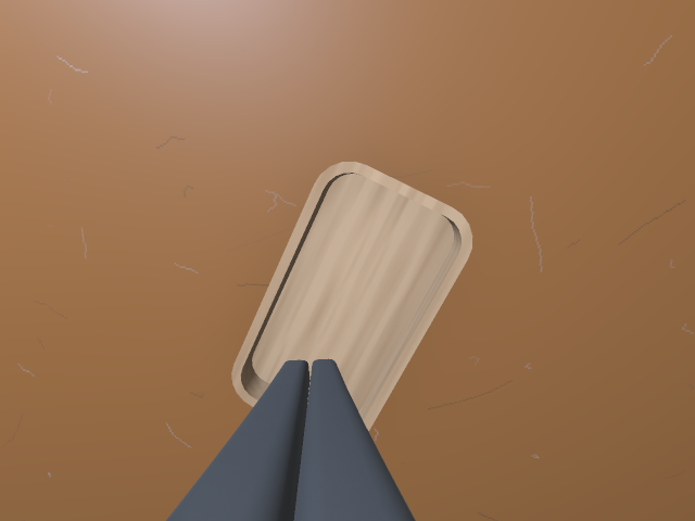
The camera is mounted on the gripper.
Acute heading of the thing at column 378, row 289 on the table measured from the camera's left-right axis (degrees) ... 64
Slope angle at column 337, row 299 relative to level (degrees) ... 0
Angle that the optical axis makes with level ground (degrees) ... 77
